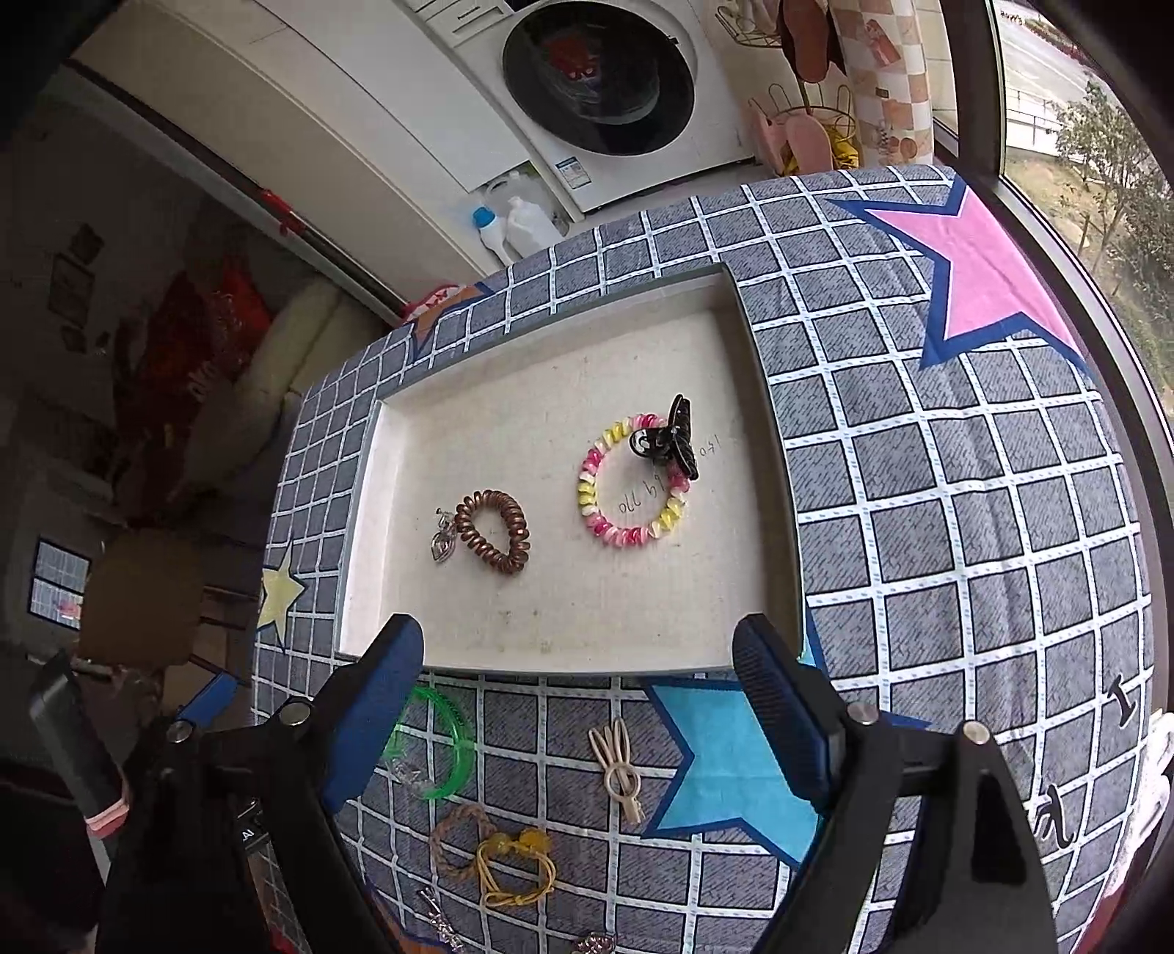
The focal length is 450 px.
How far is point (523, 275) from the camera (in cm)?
36.1
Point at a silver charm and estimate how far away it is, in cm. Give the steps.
Pixel: (446, 541)
Opposite edges: (440, 562), (447, 512)
Apparent size = sqrt((447 - 440)**2 + (562 - 512)**2) = 50 px
Actual size ~ 3.3 cm
Distance from the camera = focal length * actual size / apparent size = 450 * 3.3 / 50 = 29.7 cm
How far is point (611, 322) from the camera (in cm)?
27.3
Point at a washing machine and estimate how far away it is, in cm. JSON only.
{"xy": [588, 114], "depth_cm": 85.6}
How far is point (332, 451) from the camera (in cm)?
43.4
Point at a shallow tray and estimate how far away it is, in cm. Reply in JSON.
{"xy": [511, 419], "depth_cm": 30.5}
